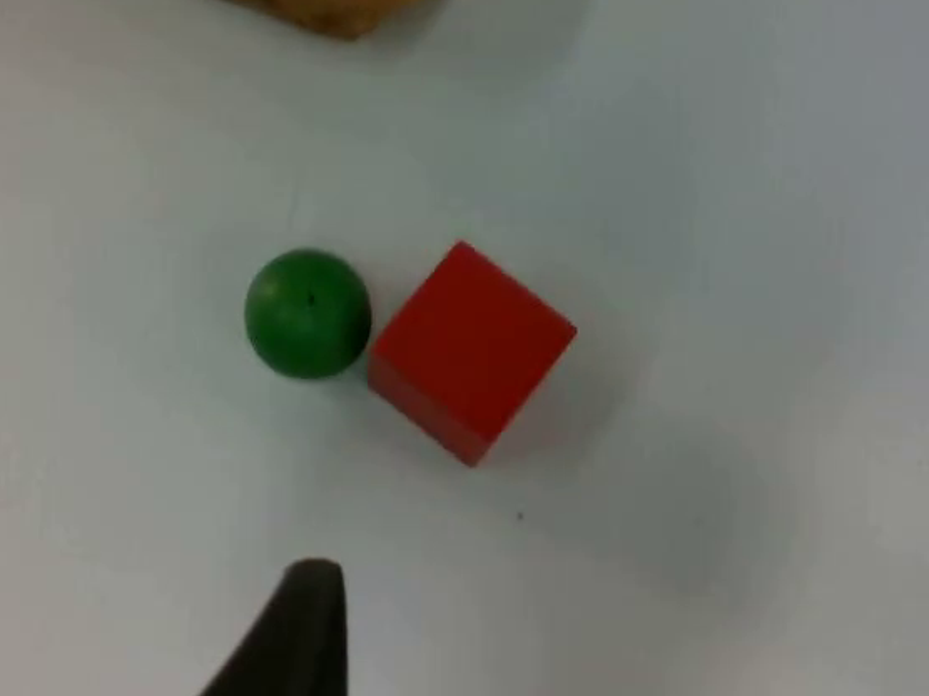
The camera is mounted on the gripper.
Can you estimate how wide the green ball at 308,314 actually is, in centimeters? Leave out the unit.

4.3

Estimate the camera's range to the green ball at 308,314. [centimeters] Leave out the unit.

33.3

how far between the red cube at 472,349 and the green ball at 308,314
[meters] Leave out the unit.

0.055

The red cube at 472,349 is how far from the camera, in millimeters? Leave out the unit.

325

